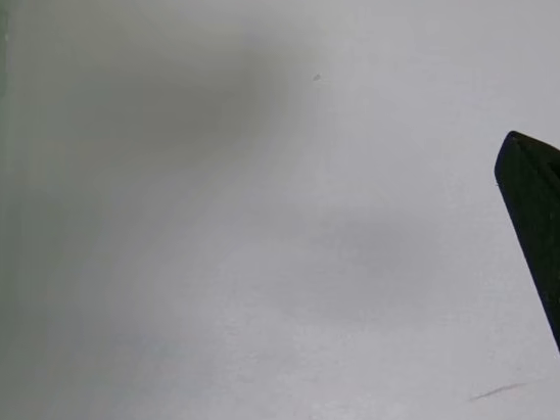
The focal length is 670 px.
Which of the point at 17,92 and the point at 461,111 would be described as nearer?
the point at 17,92

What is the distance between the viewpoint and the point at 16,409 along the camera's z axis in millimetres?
234

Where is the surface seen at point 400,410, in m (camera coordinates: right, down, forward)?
(0.043, 0.074, 0.259)

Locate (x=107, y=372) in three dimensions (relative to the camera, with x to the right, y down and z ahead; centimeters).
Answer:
(-6.4, 6.0, 24.0)

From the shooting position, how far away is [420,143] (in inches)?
10.30

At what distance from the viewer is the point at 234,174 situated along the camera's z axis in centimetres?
24.9

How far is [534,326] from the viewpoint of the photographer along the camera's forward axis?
0.882ft

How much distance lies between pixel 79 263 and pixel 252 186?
0.070 metres

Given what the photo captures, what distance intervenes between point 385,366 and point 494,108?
0.348 feet

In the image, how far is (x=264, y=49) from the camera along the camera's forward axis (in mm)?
251

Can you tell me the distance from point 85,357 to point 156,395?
0.030 meters

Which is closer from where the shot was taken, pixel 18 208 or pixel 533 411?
pixel 18 208

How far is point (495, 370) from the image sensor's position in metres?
0.266

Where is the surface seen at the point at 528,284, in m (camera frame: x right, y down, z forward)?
(0.092, 0.028, 0.269)

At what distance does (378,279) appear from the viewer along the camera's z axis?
25.8cm

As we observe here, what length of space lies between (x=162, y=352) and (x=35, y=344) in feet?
0.154

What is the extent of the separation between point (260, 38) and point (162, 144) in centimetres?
5.5

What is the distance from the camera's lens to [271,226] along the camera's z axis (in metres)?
0.251

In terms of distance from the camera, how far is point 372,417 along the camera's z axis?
25.7 cm

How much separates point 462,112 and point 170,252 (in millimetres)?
123

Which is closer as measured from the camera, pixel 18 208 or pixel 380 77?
pixel 18 208
